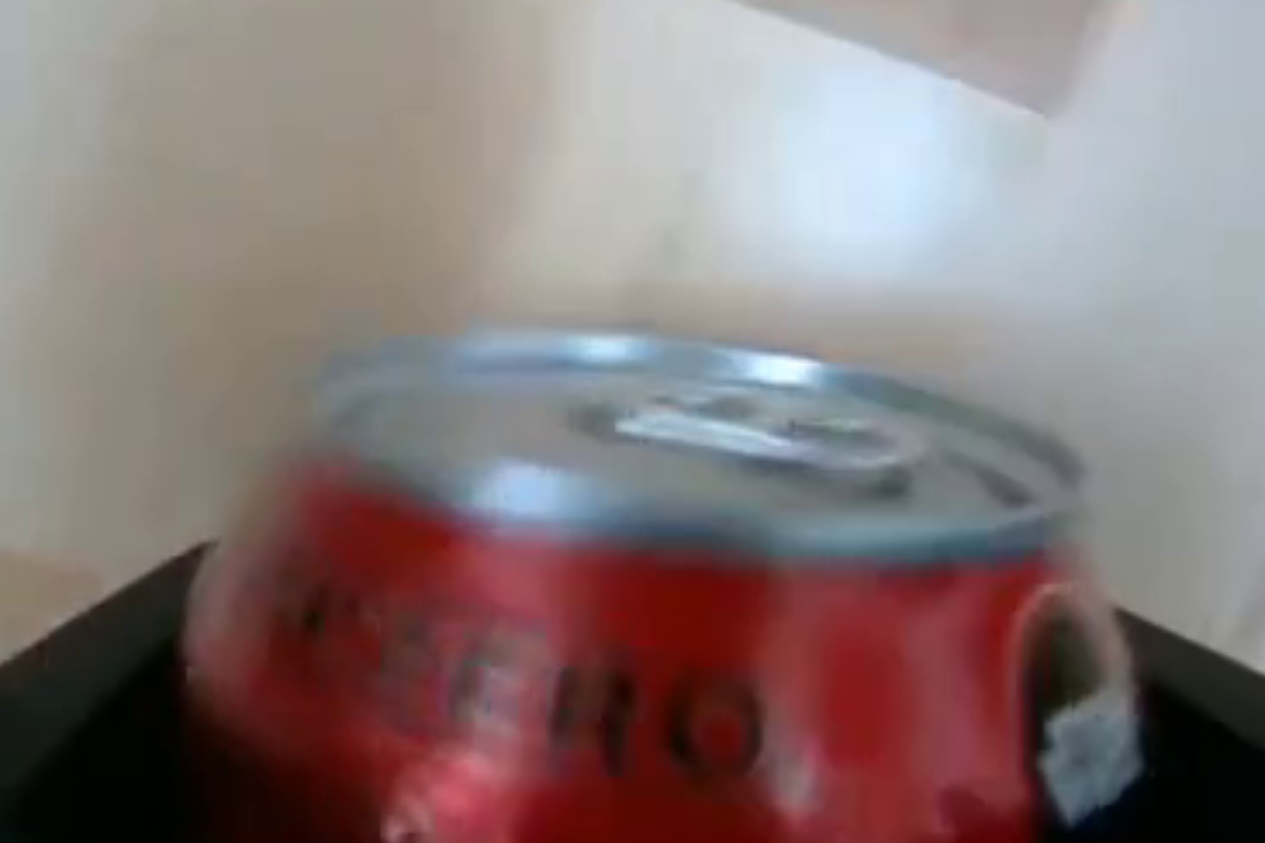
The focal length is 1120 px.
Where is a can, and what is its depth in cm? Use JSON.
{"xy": [665, 692], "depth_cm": 6.3}
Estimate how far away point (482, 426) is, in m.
0.090
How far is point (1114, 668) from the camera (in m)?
0.077
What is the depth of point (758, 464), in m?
0.084
